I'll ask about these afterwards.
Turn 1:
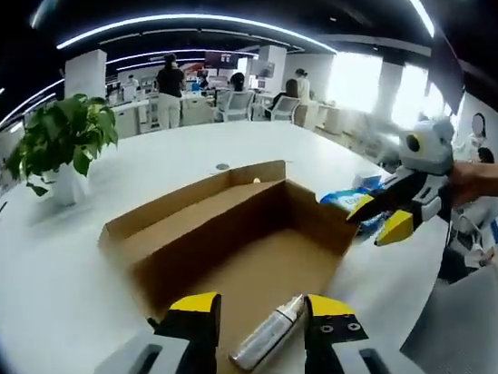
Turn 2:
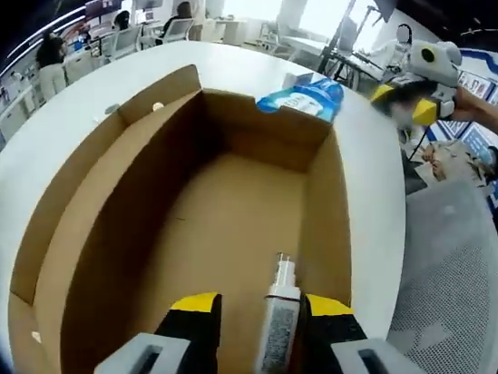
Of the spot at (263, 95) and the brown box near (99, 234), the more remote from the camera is the spot at (263, 95).
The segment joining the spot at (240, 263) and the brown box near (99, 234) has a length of 127mm.
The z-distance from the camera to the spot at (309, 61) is 1779mm.
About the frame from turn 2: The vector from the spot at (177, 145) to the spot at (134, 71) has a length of 504mm.
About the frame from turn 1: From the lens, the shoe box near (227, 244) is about 278mm away.
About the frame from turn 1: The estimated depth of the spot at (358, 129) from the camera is 3732mm.
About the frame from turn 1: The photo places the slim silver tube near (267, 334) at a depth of 160mm.
